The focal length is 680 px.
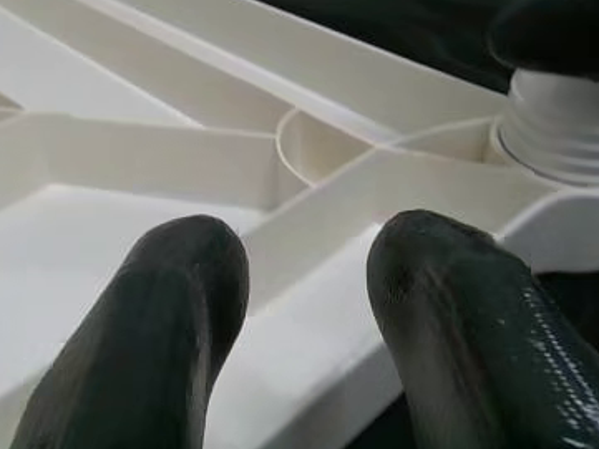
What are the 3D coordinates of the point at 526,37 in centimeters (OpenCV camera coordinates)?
(5.2, -4.3, 15.7)

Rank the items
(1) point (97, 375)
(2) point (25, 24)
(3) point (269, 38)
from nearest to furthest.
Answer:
(1) point (97, 375)
(3) point (269, 38)
(2) point (25, 24)

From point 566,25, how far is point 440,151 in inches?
2.11

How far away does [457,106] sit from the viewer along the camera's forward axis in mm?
209

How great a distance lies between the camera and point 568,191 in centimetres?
18.0

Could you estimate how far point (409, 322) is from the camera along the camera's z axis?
8.4cm

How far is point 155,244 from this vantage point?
0.08 meters

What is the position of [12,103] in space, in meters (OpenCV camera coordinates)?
(-0.108, -0.046, 0.244)

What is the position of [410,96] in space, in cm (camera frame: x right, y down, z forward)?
(3.6, -4.1, 21.9)

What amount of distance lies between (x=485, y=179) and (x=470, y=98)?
3.2cm

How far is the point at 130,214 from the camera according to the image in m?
0.21

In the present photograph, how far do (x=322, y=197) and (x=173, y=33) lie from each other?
0.504ft

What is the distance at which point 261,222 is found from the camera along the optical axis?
164 mm

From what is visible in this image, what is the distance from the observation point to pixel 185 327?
6.8 centimetres

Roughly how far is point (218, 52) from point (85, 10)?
70 mm

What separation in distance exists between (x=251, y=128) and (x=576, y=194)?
0.11 metres

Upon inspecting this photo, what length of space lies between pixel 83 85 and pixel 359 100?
4.68 inches

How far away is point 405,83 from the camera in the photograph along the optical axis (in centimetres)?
21.9

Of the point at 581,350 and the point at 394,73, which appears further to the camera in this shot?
the point at 394,73

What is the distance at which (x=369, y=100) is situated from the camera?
0.761ft

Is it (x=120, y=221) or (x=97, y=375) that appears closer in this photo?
(x=97, y=375)

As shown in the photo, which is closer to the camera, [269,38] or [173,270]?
[173,270]

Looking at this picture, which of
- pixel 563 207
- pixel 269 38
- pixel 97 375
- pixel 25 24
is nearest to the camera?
pixel 97 375
